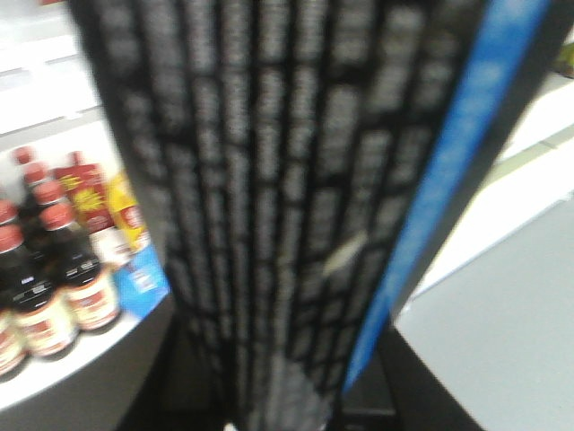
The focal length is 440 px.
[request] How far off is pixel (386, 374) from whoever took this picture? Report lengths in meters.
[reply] It's roughly 0.078m from the lens.
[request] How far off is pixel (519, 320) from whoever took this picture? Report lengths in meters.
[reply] It's roughly 1.111m from the lens.
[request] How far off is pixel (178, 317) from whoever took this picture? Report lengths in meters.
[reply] It's roughly 0.081m from the lens.
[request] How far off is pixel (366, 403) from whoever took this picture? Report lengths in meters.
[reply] It's roughly 0.076m from the lens.
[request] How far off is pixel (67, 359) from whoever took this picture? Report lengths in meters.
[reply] It's roughly 0.611m from the lens.
